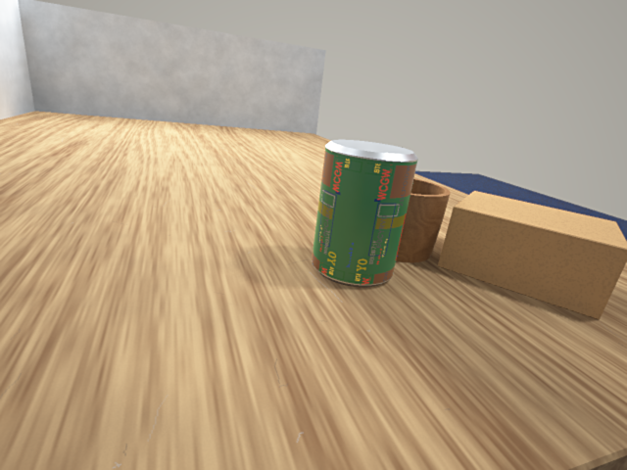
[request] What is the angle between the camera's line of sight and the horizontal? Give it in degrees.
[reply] 21°
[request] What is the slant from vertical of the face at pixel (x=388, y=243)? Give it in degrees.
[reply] 0°
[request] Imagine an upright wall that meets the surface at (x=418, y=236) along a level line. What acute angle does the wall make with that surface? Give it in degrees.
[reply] 3°
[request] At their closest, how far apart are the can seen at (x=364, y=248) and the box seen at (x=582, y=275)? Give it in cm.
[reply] 5 cm
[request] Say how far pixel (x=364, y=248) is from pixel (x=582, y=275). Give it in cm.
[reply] 18 cm
